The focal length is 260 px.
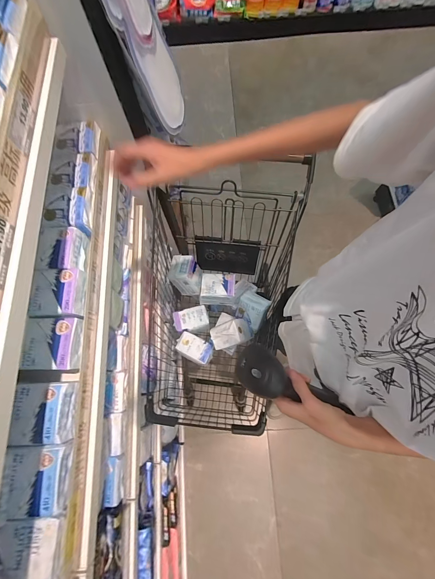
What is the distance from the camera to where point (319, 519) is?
1.273 meters

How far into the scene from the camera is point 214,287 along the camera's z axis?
0.902m

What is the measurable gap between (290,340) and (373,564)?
4.911 feet

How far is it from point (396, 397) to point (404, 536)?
1.603 meters

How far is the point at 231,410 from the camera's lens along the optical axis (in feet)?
2.883

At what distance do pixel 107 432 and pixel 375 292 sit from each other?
2.122ft

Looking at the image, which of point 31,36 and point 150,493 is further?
point 150,493

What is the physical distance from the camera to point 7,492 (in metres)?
0.415

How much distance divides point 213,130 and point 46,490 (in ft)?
7.165

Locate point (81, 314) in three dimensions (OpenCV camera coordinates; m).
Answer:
(-0.276, 0.051, 0.528)

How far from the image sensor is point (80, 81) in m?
0.573

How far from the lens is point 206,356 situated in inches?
35.70

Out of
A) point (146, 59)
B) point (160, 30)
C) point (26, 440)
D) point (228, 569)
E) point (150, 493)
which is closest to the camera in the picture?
point (26, 440)

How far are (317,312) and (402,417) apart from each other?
0.529 feet

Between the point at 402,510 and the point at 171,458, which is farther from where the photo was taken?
the point at 402,510

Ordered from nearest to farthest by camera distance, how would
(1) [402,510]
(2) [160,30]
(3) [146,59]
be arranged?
1. (3) [146,59]
2. (2) [160,30]
3. (1) [402,510]

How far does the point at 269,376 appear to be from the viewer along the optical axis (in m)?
0.364

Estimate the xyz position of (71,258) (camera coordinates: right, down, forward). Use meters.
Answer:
(-0.306, -0.064, 0.546)

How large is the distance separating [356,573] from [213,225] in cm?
166.8

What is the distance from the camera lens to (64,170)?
60.5cm

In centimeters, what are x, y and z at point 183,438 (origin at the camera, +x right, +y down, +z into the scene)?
(-15.7, 68.0, 119.1)

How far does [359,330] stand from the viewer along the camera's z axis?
34.8cm

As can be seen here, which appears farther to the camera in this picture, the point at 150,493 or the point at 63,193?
the point at 150,493
